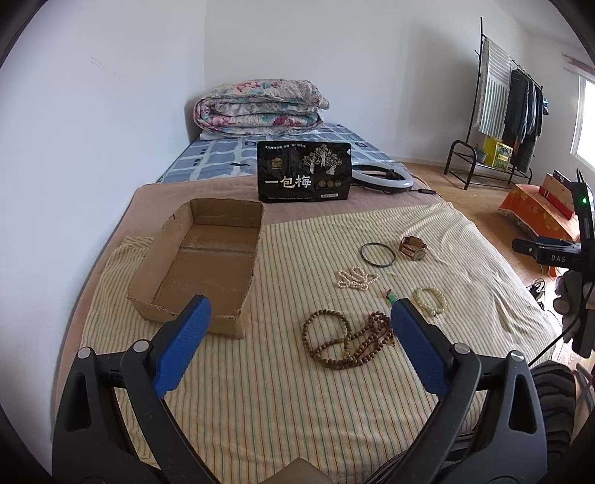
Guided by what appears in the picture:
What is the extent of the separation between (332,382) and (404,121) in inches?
82.14

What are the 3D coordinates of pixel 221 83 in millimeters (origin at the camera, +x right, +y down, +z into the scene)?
(-558, -1083, 1320)

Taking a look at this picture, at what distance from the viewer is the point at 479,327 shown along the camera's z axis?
0.910 ft

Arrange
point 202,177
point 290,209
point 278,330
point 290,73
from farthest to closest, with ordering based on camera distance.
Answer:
point 290,73 → point 202,177 → point 290,209 → point 278,330

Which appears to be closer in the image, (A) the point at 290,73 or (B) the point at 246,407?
(B) the point at 246,407

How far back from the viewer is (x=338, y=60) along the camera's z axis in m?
1.337

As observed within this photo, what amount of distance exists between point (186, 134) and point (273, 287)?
1.079 meters

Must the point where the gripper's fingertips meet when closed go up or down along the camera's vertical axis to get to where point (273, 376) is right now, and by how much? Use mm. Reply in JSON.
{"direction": "down", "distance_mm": 138}

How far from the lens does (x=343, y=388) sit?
229mm

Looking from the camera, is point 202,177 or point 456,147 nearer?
point 202,177

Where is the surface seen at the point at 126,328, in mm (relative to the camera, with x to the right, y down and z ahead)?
(-263, 144, 255)

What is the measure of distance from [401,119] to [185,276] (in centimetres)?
204.0

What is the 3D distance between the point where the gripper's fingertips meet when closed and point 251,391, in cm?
18.5

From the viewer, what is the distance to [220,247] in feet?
1.341

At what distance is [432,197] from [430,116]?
1.630 metres

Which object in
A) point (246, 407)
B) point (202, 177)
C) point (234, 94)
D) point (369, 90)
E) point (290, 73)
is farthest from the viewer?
point (369, 90)

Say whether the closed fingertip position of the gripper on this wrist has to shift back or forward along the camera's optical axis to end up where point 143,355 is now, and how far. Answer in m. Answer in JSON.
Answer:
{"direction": "back", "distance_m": 0.070}

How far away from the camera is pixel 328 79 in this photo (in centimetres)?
142.8

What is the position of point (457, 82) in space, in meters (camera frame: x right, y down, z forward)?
(1.547, -1.473, 1.446)

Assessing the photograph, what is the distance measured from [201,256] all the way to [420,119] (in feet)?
7.028

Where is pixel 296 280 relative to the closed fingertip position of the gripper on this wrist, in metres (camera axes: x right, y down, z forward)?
(-0.003, 0.040, 0.234)

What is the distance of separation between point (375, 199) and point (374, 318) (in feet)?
1.267

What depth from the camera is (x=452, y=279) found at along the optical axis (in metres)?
0.371

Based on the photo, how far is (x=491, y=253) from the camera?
1.423ft

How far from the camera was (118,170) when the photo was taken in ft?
1.496

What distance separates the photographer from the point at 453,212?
0.570 metres

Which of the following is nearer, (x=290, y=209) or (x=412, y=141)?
(x=290, y=209)
